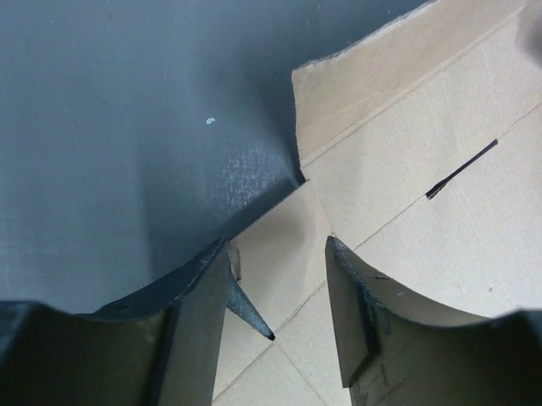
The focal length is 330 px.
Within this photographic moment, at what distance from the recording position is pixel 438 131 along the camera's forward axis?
19.6cm

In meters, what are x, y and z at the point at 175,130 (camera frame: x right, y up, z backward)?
(-0.041, 0.030, -0.137)

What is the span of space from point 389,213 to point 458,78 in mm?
93

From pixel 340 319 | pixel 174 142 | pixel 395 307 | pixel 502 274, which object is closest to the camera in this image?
pixel 395 307

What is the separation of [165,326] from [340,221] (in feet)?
0.405

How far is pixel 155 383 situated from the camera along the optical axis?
6.6 centimetres

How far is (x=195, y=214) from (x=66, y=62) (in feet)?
0.241

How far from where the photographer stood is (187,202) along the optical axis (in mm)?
142

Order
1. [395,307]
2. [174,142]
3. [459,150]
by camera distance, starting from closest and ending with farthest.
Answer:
1. [395,307]
2. [174,142]
3. [459,150]

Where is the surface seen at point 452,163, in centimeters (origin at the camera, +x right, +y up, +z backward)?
(11.0, 2.5, -20.4)

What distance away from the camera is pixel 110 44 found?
12.3 centimetres

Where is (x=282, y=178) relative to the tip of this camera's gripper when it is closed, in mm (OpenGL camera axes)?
(3, 31, -13)

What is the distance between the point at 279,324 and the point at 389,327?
11.3 cm

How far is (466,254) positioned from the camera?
8.53 inches

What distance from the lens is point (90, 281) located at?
12.7 centimetres

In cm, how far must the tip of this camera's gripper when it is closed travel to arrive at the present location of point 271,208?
2.0

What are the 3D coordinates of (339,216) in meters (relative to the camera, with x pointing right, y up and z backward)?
(0.033, -0.007, -0.173)

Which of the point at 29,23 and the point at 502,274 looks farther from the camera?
the point at 502,274

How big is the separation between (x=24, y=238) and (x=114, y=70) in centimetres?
6.9

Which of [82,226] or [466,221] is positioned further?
[466,221]

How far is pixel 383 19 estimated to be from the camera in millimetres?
182

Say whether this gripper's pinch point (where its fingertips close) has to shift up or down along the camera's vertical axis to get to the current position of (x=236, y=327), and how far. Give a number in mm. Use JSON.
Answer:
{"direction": "down", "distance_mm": 39}

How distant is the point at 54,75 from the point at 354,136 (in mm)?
131

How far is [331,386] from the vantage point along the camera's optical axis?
18.7 cm

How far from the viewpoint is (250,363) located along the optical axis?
16.3 cm

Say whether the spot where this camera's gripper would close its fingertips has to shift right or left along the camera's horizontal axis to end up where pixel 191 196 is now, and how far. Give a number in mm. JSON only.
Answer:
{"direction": "left", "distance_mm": 37}

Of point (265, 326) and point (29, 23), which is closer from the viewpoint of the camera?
point (29, 23)
